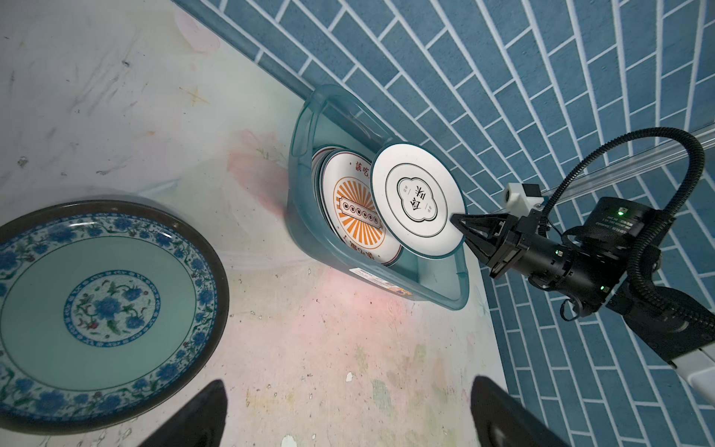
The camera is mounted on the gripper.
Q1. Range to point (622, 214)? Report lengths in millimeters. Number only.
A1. 278

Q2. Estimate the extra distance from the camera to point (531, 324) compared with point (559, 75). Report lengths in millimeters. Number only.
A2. 258

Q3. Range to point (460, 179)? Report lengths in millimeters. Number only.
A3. 668

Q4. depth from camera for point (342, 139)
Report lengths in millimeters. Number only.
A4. 465

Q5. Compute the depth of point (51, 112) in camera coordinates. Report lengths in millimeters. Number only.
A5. 205

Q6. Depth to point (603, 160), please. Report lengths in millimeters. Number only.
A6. 616

